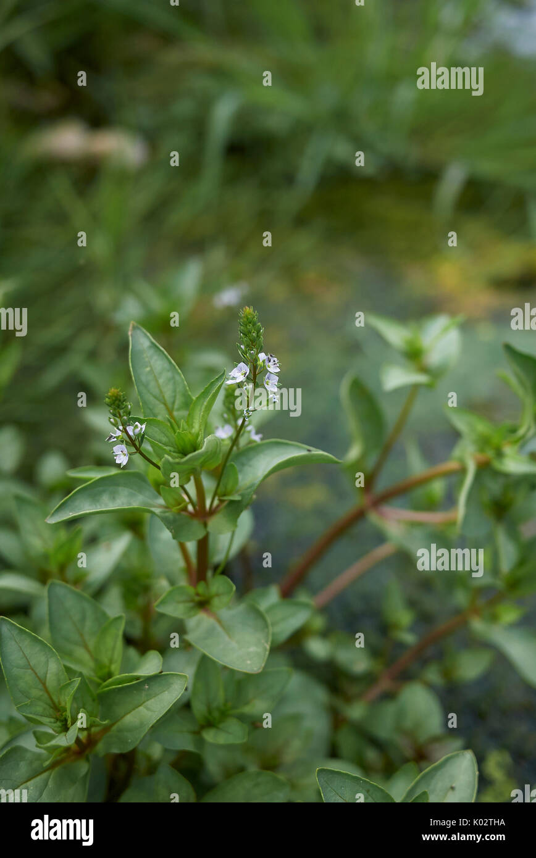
Question: If you measured the flower bud at (249, 334) with a tape, what would you get along its longest side? In mm, please. No need to be exact. Digits only.
Answer: 14

Question: will need to grip the flower bud at (249, 334), how wide is it
In mm, please. No need to be exact. Digits only.
Answer: 6

Question: Please tell me how long the flower cluster at (252, 367) is. In mm, please. No need to be exact. Digits only.
Answer: 32

Question: Estimate the distance between the camera and the green leaf at (109, 497). In mm, please. No need to be exact. Digits only.
Answer: 247

